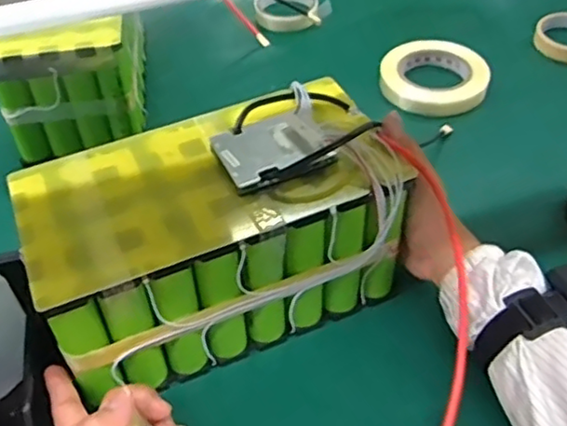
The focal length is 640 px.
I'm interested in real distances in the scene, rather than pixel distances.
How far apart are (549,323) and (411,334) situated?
0.380 ft

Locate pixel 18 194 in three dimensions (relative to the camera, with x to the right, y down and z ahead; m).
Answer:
(-0.194, -0.014, 0.454)

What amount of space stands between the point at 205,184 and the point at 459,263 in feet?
0.648

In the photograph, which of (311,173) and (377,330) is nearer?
(311,173)

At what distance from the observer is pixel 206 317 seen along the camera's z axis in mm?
461

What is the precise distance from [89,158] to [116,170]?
0.028 meters

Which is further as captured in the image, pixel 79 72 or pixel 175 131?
pixel 79 72

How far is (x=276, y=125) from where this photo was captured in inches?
18.88

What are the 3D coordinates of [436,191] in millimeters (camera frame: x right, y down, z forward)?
(111, -16, 469)

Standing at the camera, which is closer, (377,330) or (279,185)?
(279,185)

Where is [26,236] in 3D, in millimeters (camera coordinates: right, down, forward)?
(-176, 16, 428)

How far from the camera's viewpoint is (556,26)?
0.827m

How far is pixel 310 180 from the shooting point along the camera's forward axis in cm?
46.6

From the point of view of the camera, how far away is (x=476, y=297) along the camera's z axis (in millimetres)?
477

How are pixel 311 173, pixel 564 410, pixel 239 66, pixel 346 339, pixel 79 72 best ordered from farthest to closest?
1. pixel 239 66
2. pixel 79 72
3. pixel 346 339
4. pixel 311 173
5. pixel 564 410

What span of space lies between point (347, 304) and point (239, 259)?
140 mm

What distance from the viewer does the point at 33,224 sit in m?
0.434

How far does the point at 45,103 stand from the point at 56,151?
0.197 ft

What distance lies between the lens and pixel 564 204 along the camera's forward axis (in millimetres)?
613

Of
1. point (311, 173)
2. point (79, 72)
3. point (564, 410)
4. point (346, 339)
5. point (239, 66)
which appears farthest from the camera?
point (239, 66)

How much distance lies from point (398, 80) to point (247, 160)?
0.347m

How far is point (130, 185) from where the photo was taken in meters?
0.461

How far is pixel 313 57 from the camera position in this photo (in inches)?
33.76
